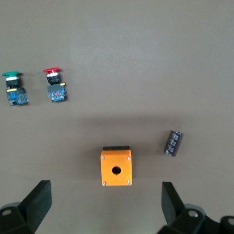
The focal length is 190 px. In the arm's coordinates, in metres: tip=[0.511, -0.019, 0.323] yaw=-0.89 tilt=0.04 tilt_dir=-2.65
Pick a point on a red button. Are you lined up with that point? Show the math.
Red button: pixel (54, 85)
Going straight down, the gripper lands at: (116, 121)
Gap right in the image: about -0.141 m
Gap up in the image: about 0.093 m
Image right, in the arm's axes = (cos(yaw), sin(yaw)) = (cos(-0.89), sin(-0.89)) = (0.629, -0.777)
Image up, in the arm's axes = (-sin(yaw), cos(yaw)) = (0.777, 0.629)
Move = gap right * image right + gap up * image up = -0.141 * (0.629, -0.777) + 0.093 * (0.777, 0.629) = (-0.016, 0.168) m
Target = tip + move = (0.511, -0.019) + (-0.016, 0.168) = (0.495, 0.149) m
Distance to move = sqrt((-0.016)^2 + 0.168^2) = 0.169 m
Lined up (within 0.02 m)? 0.169 >= 0.02, so no
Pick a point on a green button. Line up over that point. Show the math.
Green button: pixel (13, 88)
Going straight down, the gripper lands at: (116, 121)
Gap right in the image: about -0.237 m
Gap up in the image: about 0.089 m
Image right, in the arm's axes = (cos(yaw), sin(yaw)) = (cos(-0.89), sin(-0.89)) = (0.629, -0.777)
Image up, in the arm's axes = (-sin(yaw), cos(yaw)) = (0.777, 0.629)
Move = gap right * image right + gap up * image up = -0.237 * (0.629, -0.777) + 0.089 * (0.777, 0.629) = (-0.080, 0.240) m
Target = tip + move = (0.511, -0.019) + (-0.080, 0.240) = (0.431, 0.221) m
Distance to move = sqrt((-0.080)^2 + 0.240^2) = 0.253 m
Lined up already (within 0.02 m)? 0.253 >= 0.02, so no
